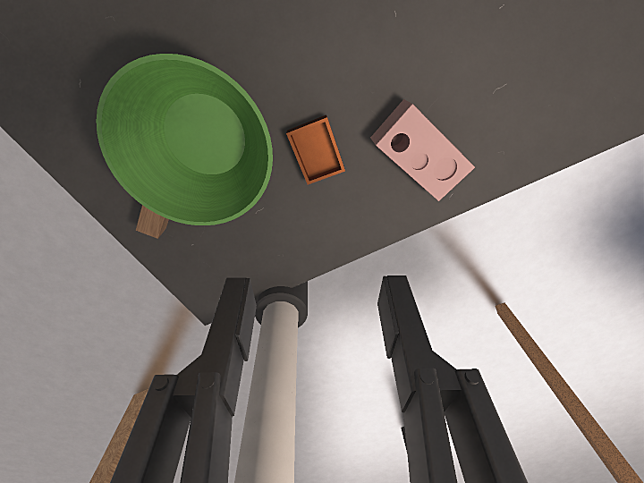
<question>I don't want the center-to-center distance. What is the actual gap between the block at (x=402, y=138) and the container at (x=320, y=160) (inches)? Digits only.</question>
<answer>1.7</answer>
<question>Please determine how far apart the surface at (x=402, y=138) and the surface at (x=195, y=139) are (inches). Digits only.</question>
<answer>10.2</answer>
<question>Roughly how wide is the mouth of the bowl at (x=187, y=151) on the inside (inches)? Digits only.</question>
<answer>6.7</answer>
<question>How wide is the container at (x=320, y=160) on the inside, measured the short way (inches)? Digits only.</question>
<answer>1.8</answer>
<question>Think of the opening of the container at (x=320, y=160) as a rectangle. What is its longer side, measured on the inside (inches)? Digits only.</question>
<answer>2.5</answer>
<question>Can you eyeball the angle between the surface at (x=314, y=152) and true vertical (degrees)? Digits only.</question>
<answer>90</answer>
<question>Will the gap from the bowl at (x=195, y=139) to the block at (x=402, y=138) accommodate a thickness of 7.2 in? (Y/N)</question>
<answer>N</answer>
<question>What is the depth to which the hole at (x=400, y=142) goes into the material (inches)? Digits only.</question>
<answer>1.2</answer>
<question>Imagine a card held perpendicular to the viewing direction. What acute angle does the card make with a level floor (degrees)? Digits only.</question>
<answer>32</answer>
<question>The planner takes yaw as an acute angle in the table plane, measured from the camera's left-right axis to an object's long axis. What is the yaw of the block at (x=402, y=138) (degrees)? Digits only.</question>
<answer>39</answer>
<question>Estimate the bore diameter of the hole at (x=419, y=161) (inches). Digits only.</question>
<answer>0.8</answer>
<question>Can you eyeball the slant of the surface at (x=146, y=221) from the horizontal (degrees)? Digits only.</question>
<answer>0</answer>
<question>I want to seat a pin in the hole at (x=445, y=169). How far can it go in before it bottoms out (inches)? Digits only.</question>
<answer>0.2</answer>
